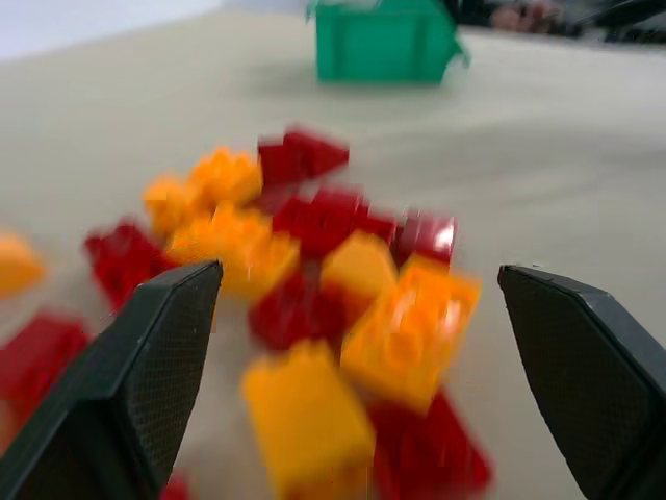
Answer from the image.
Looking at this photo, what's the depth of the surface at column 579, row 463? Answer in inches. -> 2.8 inches
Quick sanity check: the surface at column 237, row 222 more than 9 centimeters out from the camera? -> Yes
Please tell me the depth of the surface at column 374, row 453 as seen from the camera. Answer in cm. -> 12.3 centimeters
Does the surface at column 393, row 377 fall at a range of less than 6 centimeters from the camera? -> No
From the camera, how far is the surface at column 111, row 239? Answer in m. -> 0.210 meters
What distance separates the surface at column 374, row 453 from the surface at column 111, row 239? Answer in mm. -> 168 millimeters
